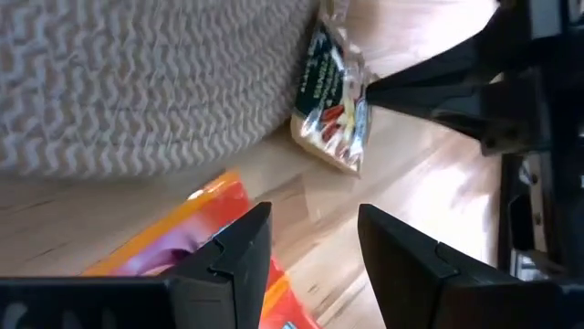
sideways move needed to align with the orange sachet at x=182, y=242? Roughly 49 millimeters to the left for the orange sachet at x=182, y=242.
